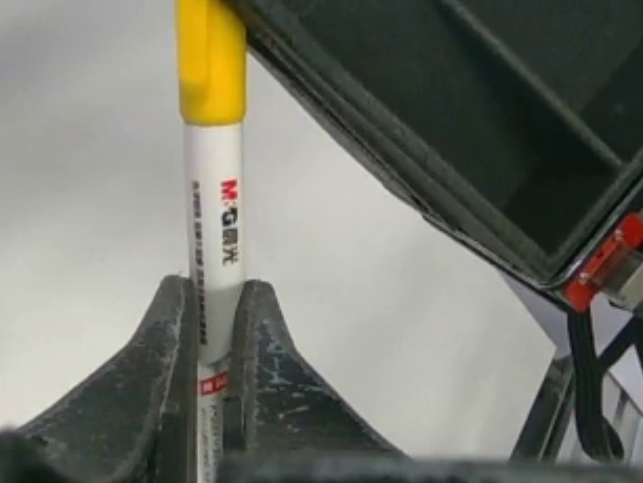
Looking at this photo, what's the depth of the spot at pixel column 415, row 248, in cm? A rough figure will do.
Close to 62 cm.
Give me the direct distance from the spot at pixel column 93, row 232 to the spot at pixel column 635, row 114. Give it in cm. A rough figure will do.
Straight line: 31 cm.
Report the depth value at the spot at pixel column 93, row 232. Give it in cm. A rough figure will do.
I'd estimate 41 cm.
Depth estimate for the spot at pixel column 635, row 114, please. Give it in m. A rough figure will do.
Around 0.15 m.
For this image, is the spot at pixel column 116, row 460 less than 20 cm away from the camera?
yes
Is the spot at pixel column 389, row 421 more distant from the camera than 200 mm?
yes
